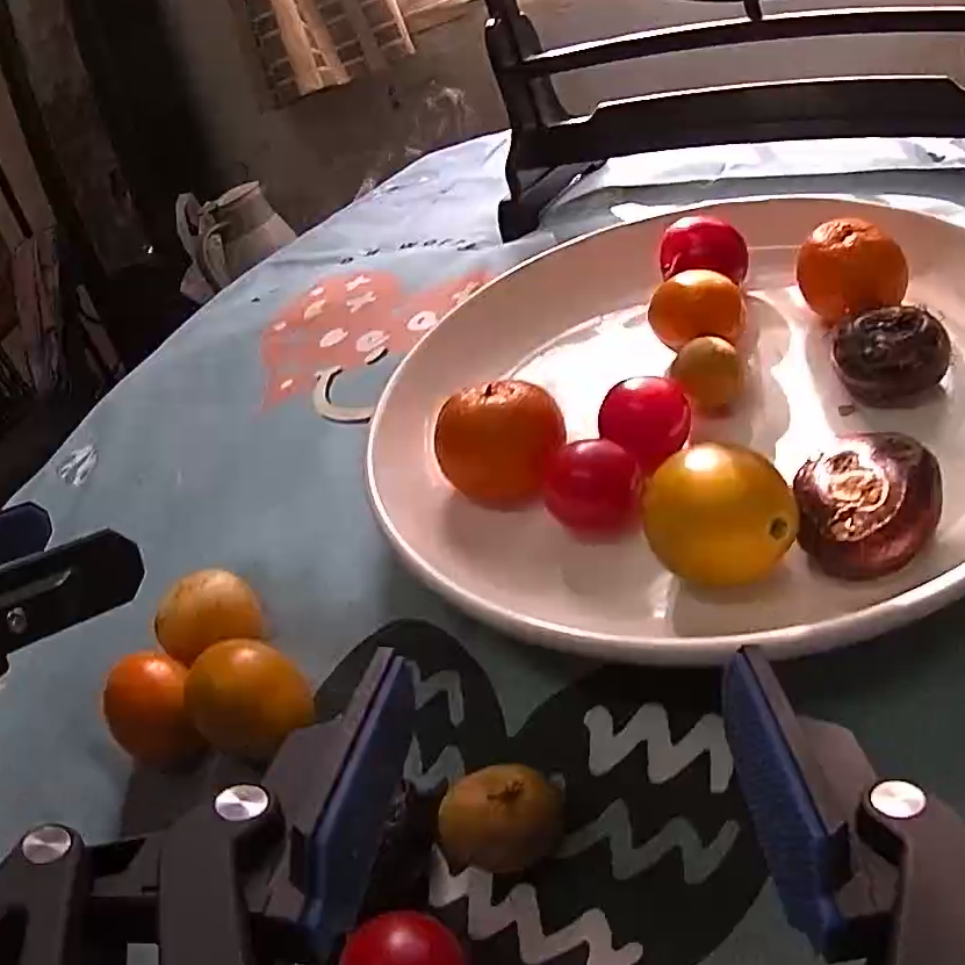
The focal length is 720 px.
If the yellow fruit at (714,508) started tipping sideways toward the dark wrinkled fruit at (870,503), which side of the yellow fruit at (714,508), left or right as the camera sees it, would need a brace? right
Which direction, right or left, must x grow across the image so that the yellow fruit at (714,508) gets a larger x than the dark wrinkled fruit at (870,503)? left
